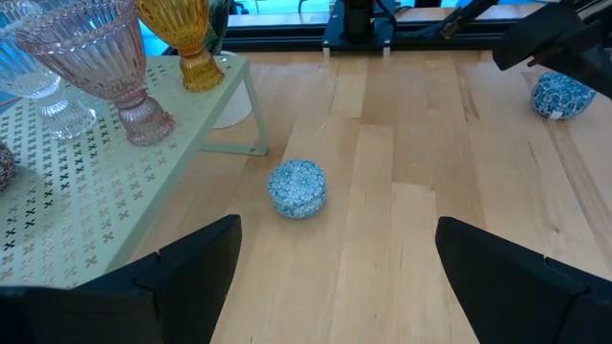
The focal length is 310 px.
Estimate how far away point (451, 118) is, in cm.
41.9
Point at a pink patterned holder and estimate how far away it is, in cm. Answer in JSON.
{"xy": [83, 38], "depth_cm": 17.1}
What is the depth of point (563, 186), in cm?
33.2
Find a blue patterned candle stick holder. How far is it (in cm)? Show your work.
Position in the image: (296, 181)
Edges: (296, 160), (296, 218)
Size in the image = 218 - 160 = 58 px
True size ≈ 6.4 cm
Distance from the camera = focal length · true size / size in the image = 310 · 6.4 / 58 = 34.2 cm
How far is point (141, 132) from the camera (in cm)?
23.7
